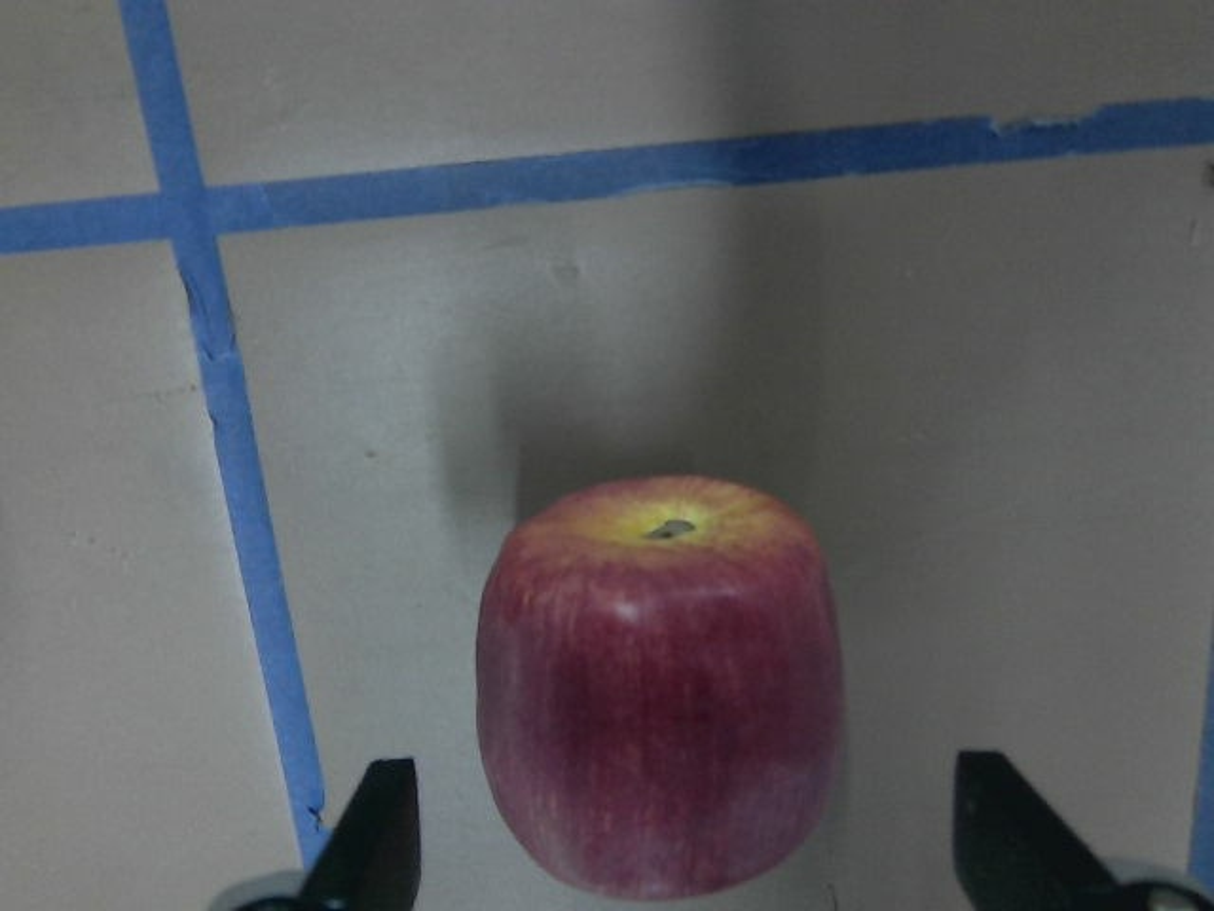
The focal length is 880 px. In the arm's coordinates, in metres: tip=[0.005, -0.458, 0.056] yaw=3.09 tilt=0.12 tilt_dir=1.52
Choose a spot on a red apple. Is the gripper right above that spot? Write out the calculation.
Red apple: pixel (657, 684)
Where the gripper would land: (680, 774)
Offset right in the picture ≈ -0.004 m
Offset up in the picture ≈ 0.024 m
Picture right, in the arm's axes = (cos(yaw), sin(yaw)) = (cos(3.09), sin(3.09)) = (-0.999, 0.052)
Picture up, in the arm's axes = (-sin(yaw), cos(yaw)) = (-0.052, -0.999)
Move = offset right · picture right + offset up · picture up = -0.004 · (-0.999, 0.052) + 0.024 · (-0.052, -0.999) = (0.003, -0.024) m
Goal = tip + move = (0.005, -0.458) + (0.003, -0.024) = (0.008, -0.482) m
Distance to move = √(0.003² + (-0.024)²) = 0.024 m
Lined up (within 0.02 m)? 0.024 ≥ 0.02, so no
